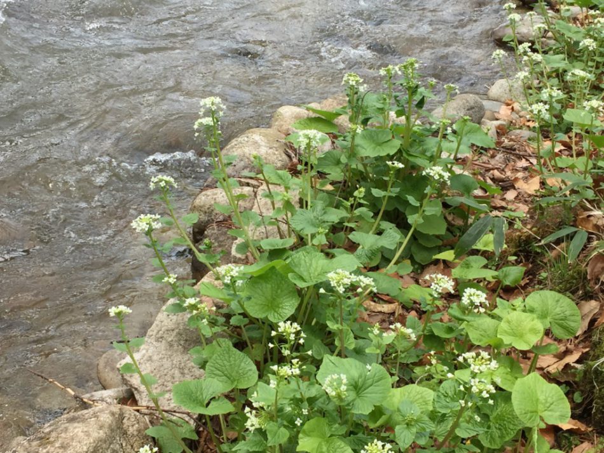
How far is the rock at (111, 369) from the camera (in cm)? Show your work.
Edge pixels: (111, 349), (111, 389)
Actual span: about 22.4 cm
Span in pixels = 389 - 349 = 40 px
Focal length: about 590 px
Depth = focal length * actual span / span in pixels = 590 * 22.4 / 40 = 330.4 cm
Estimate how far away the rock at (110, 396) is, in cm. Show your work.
Edge pixels: (83, 399), (132, 391)
Actual span: about 23.6 cm
Span in pixels = sqrt((132 - 83)^2 + (399 - 391)^2) = 50 px
Depth = focal length * actual span / span in pixels = 590 * 23.6 / 50 = 278.5 cm
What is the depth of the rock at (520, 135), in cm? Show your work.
Edge pixels: (507, 135), (536, 135)
Actual span: about 21.1 cm
Span in pixels = 536 - 507 = 29 px
Depth = focal length * actual span / span in pixels = 590 * 21.1 / 29 = 429.3 cm
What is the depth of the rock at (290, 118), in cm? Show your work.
Edge pixels: (270, 127), (315, 115)
Actual span: about 37.7 cm
Span in pixels = sqrt((315 - 270)^2 + (127 - 115)^2) = 47 px
Depth = focal length * actual span / span in pixels = 590 * 37.7 / 47 = 473.3 cm
